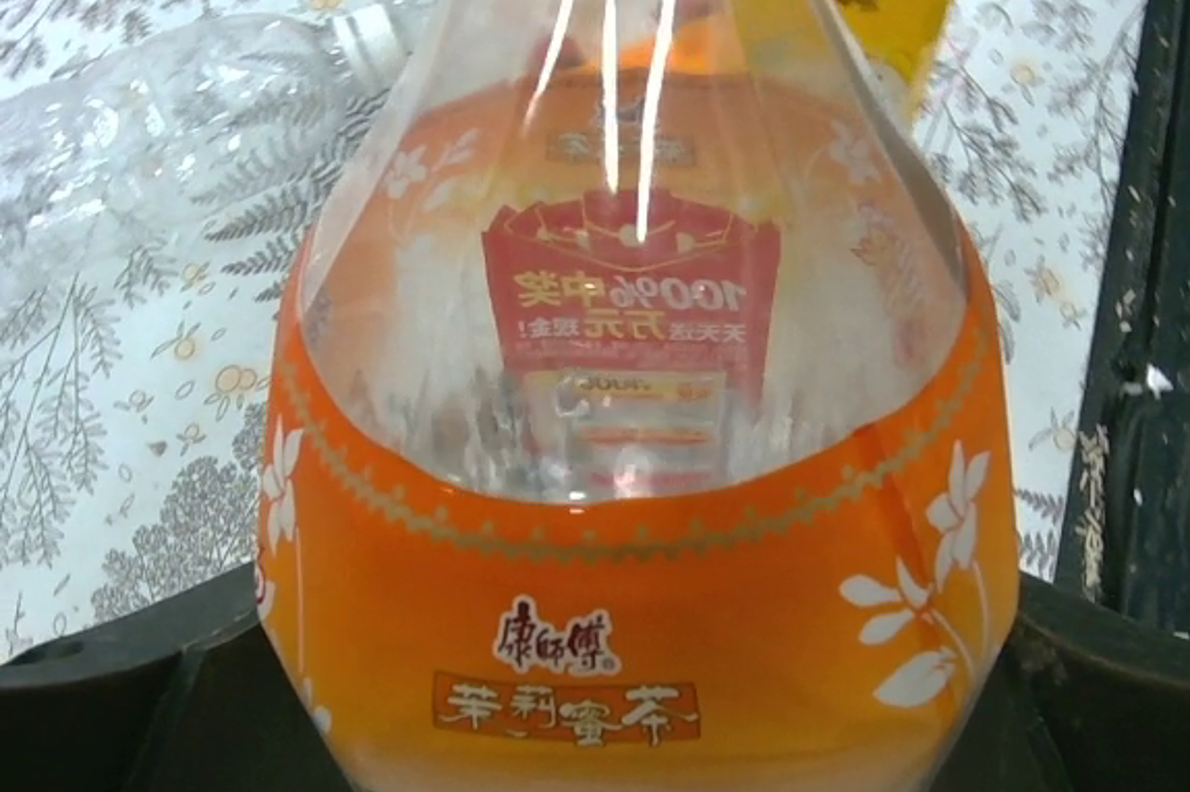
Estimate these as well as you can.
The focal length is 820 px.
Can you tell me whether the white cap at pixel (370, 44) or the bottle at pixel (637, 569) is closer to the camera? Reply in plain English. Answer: Looking at the white cap at pixel (370, 44) and the bottle at pixel (637, 569), the camera sits closer to the bottle.
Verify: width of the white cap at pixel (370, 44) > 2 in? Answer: No.
